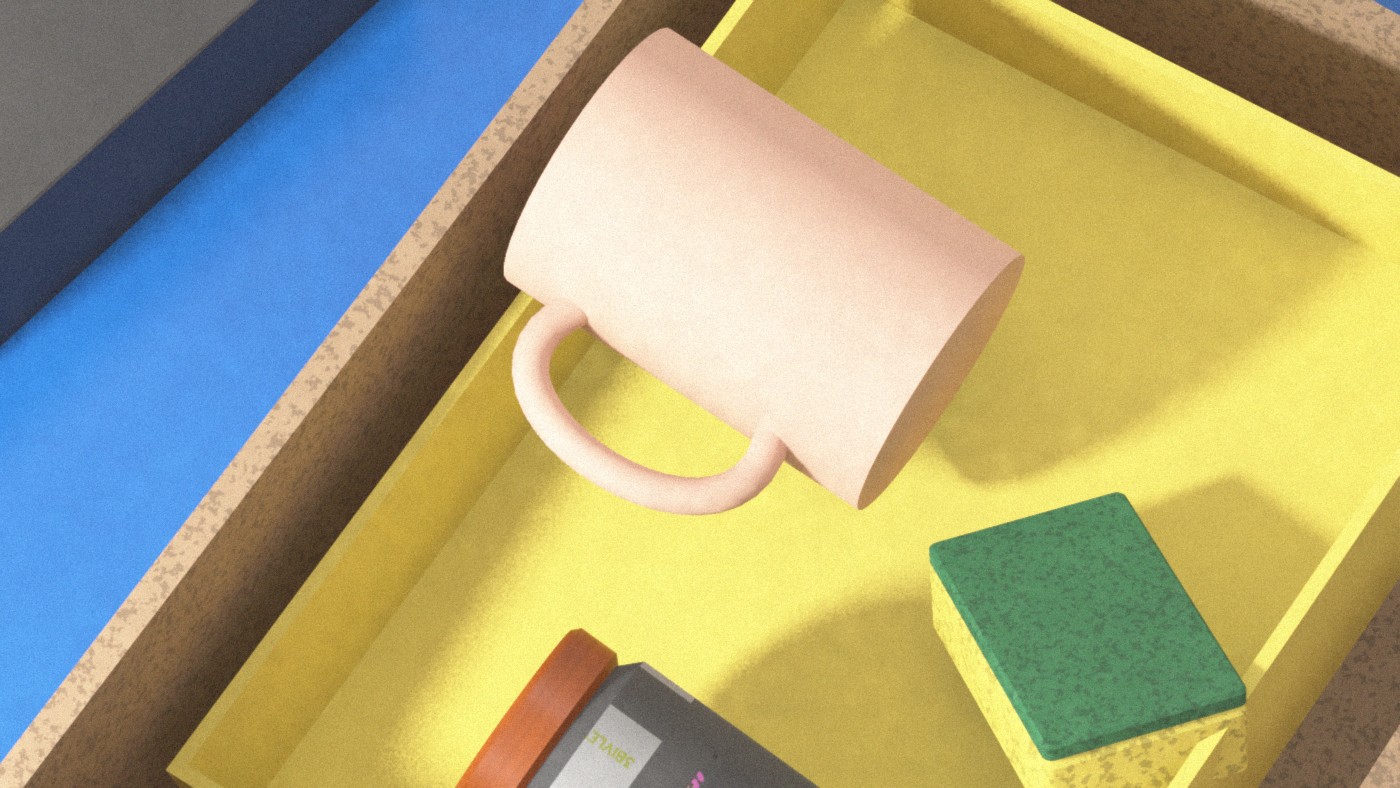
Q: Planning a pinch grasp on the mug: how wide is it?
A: 0.13 metres
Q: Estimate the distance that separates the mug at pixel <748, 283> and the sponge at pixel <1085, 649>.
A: 0.13 metres
